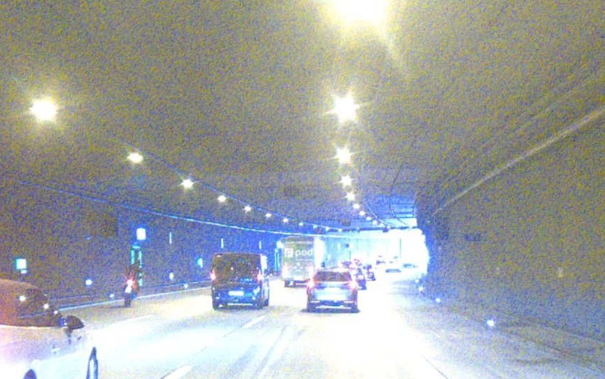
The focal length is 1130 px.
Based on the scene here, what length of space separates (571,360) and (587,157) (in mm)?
4860

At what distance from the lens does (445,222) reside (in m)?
52.4

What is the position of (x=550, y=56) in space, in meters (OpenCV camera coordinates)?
(4.58, -2.34, 21.00)

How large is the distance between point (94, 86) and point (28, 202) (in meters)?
18.9

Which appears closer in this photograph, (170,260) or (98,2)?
(98,2)

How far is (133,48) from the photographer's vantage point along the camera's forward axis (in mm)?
19374

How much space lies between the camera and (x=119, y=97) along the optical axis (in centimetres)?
2457

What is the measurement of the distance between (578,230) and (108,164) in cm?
2117

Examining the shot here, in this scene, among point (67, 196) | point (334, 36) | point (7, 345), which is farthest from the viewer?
point (67, 196)

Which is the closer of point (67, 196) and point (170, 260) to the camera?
point (67, 196)

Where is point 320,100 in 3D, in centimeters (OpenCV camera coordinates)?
(41, -190, 2579)

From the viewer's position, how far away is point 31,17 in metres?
16.8

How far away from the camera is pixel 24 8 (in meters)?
16.3

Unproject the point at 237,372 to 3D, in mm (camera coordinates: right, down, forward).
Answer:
(-961, 2558, 16519)

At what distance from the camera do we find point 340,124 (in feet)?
101

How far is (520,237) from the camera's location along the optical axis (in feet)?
100

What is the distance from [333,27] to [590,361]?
21.7 ft

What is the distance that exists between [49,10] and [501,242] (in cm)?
2028

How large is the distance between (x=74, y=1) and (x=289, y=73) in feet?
23.1

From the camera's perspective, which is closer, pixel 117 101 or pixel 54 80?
pixel 54 80

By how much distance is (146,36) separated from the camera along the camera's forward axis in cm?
1846

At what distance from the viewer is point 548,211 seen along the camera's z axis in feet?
86.3

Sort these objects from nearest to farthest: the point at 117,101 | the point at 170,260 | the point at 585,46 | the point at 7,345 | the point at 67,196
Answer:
the point at 7,345 < the point at 585,46 < the point at 117,101 < the point at 67,196 < the point at 170,260
